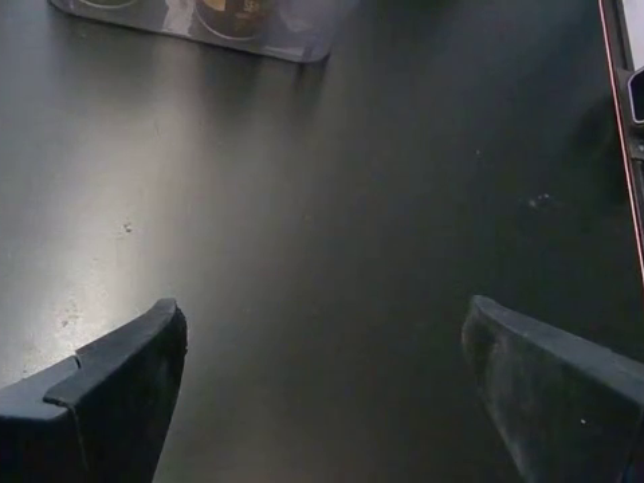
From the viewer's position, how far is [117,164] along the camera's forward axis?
22.5 cm

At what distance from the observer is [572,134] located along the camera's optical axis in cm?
32.9

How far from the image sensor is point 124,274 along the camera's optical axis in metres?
0.21

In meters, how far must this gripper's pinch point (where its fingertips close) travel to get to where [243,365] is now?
0.12

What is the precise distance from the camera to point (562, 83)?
1.126 feet

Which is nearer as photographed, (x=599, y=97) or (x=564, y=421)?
(x=564, y=421)

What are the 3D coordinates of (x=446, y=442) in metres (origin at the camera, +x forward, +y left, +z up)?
(0.234, -0.065, -0.106)

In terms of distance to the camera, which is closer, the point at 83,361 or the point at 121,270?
the point at 83,361

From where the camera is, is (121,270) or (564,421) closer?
(564,421)

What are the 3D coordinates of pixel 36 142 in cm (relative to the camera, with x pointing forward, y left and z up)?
(21.6, 15.0, 5.2)

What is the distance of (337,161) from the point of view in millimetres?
266

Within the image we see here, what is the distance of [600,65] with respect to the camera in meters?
0.36

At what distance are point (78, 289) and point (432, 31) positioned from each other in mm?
291

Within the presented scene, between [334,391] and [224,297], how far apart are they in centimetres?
7.4

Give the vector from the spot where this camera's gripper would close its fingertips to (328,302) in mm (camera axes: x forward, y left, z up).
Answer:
(127, -2, -13)

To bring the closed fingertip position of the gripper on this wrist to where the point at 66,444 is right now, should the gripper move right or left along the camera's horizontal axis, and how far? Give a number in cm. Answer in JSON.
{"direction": "left", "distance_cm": 3.4}

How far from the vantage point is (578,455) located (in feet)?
0.24

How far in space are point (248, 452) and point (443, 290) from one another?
0.459 ft

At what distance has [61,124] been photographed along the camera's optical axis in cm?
22.2

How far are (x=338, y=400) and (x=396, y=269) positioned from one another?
81 mm

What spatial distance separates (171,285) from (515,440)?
172mm

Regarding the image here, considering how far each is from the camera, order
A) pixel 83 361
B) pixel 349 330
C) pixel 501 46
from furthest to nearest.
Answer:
pixel 501 46 → pixel 349 330 → pixel 83 361

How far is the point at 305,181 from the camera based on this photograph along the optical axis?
0.26m

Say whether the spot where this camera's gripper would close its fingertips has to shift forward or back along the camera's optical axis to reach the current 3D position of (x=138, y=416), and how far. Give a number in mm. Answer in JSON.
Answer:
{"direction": "back", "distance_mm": 35}

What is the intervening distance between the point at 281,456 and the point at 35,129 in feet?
0.69

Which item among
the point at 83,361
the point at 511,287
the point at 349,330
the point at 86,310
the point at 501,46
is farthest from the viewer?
the point at 501,46

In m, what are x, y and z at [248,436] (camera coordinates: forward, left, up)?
(0.205, 0.035, -0.094)
